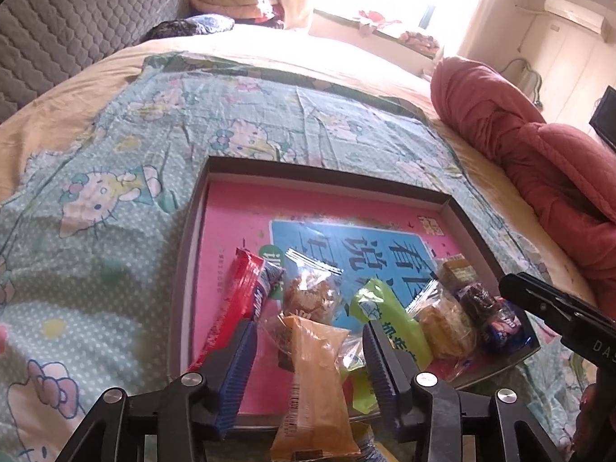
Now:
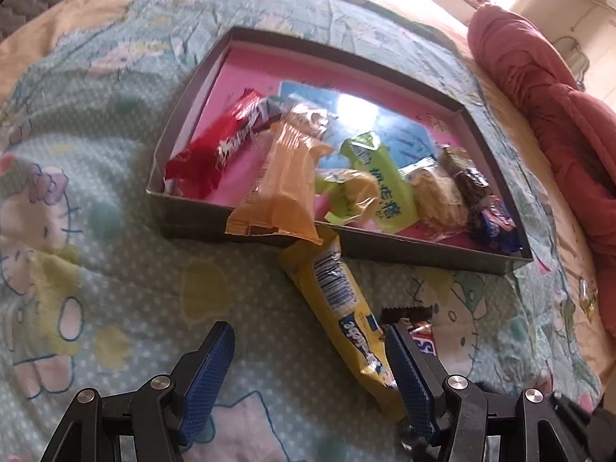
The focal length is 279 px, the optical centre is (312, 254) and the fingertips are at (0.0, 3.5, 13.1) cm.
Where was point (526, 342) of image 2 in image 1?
[543, 423]
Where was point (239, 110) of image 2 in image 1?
[241, 291]
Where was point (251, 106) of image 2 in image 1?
[252, 283]
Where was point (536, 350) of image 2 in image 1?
[553, 421]
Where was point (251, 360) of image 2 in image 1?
out of view
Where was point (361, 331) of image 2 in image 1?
out of view
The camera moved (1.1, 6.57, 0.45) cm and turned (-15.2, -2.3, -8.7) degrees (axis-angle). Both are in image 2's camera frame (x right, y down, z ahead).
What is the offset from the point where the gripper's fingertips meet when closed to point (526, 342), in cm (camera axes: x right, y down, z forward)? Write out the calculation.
Match in image 1: (543, 423)
Lens distortion: too large to triangulate
Depth: about 18.5 cm
Right of the camera: about 19.1 cm
Down from the camera: about 7.9 cm
Offset = (right, down, depth) - fingertips = (19.1, 7.9, 18.5) - (0.0, 3.5, 13.1) = (19.1, 4.4, 5.4) cm
Between the fingers? no
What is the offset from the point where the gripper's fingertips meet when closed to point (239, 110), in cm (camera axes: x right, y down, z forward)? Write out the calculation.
Match in image 1: (241, 291)
Lens distortion: too large to triangulate
Depth: about 15.2 cm
Right of the camera: about -4.6 cm
Down from the camera: about -9.0 cm
Offset = (right, down, depth) - fingertips = (-4.6, -9.0, 15.2) - (0.0, 3.5, 13.1) = (-4.6, -12.5, 2.1) cm
Between the fingers? no
